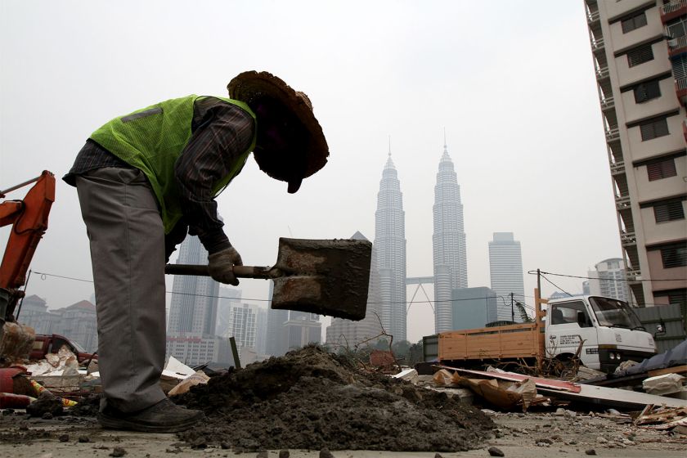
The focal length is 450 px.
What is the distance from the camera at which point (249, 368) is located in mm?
2688

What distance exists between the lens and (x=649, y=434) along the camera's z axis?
8.84 feet

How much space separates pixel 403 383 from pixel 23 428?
218 cm

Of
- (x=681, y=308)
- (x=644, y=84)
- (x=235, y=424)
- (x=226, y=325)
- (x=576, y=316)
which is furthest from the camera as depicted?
(x=226, y=325)

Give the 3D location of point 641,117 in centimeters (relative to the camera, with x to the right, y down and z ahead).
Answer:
(1570, -588, 2395)

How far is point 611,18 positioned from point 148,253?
3132 centimetres

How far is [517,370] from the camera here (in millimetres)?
9898

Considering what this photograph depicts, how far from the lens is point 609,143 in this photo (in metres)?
25.8

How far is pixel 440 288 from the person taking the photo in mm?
51031

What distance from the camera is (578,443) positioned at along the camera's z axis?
2.22m

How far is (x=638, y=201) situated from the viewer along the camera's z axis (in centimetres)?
2327

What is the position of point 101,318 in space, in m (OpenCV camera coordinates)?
(-1.04, 0.38, 1.95)

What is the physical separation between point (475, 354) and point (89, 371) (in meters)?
8.05

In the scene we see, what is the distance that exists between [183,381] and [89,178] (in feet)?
7.12

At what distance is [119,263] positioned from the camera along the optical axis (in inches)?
78.4

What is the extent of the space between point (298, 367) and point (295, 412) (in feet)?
2.17

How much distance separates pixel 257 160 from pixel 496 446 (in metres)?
2.04

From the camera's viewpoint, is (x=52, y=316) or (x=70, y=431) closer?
(x=70, y=431)

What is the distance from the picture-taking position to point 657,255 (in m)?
22.0

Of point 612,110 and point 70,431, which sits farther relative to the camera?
point 612,110

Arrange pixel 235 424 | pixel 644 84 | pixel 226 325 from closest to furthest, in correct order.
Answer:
pixel 235 424 → pixel 644 84 → pixel 226 325

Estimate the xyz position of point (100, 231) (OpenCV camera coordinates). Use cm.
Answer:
(-110, 1, 206)

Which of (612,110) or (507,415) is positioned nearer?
(507,415)
